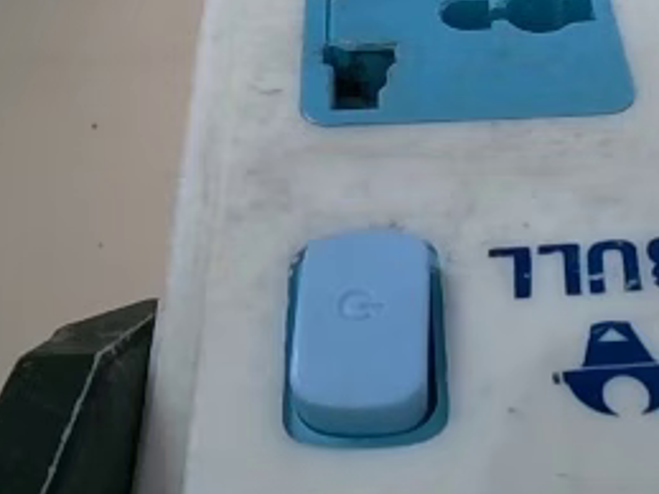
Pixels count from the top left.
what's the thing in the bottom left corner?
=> A dark, angular piece, maybe a gripper finger
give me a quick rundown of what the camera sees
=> A worn white surface with a light blue rounded block sitting in a blue-rimmed recess. Above it is a flat blue panel with cutouts, and dark blue printing runs along the right. A plain beige area fills the left side, with a dark angular piece in the bottom corner.
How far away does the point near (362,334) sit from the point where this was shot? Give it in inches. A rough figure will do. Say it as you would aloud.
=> Three inches.
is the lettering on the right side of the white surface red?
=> No, it's dark blue.
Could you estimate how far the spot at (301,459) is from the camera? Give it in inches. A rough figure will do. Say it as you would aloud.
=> Three inches.
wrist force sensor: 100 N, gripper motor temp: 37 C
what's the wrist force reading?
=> The wrist force sensor reads 100 N.
